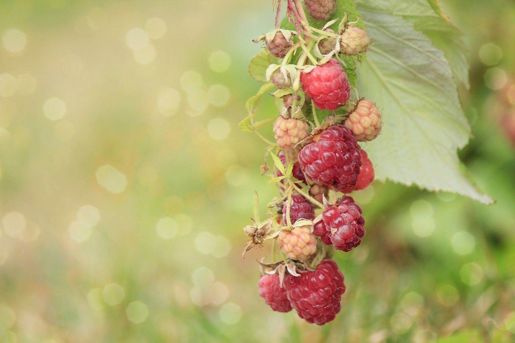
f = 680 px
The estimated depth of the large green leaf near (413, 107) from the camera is 26.1cm.
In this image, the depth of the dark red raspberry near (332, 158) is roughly 20.7cm.
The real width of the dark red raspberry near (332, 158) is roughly 1.9cm.
